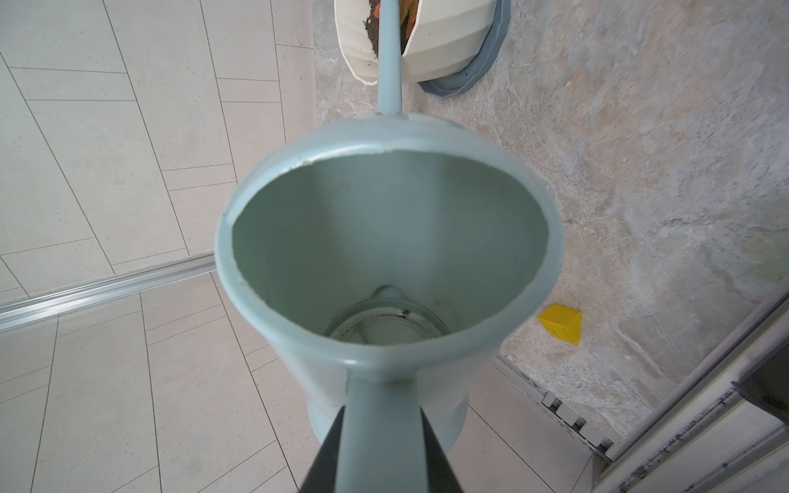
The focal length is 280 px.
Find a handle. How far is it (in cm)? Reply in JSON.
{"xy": [382, 463], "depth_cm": 4.7}
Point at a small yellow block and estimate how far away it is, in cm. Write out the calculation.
Location: (560, 319)
Opposite edges: (556, 338), (566, 306)
Size in pixels = √((566 - 556)² + (338 - 306)²) = 34 px
Physical size ≈ 3.5 cm
Depth = focal length · physical size / size in pixels = 280 · 3.5 / 34 = 28.8 cm
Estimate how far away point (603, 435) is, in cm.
32.3
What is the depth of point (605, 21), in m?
0.23
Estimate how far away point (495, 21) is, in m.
0.28
